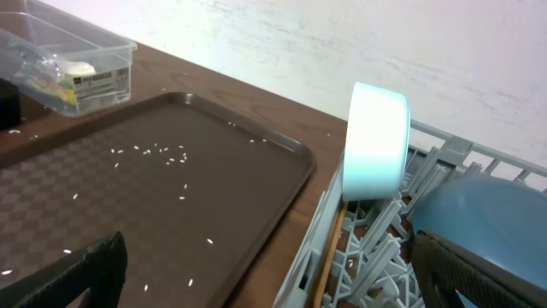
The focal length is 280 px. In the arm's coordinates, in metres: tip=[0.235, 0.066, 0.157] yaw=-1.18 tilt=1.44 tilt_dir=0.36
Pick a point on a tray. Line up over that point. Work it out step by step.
Tray: at (84, 192)
Spot straight below the gripper: below the image
Offset right in the image ≈ -0.177 m
Offset up in the image ≈ 0.167 m
Image right, in the arm's axes = (cos(yaw), sin(yaw)) = (cos(-1.18), sin(-1.18)) = (0.381, -0.925)
Image up, in the arm's axes = (-sin(yaw), cos(yaw)) = (0.925, 0.381)
Move = offset right × image right + offset up × image up = -0.177 × (0.381, -0.925) + 0.167 × (0.925, 0.381) = (0.087, 0.227) m
Goal = tip + move = (0.235, 0.066) + (0.087, 0.227) = (0.322, 0.293) m
Length of the move = √(0.087² + 0.227²) = 0.243 m
Lined up before moving (within 0.02 m)? 0.243 ≥ 0.02, so no
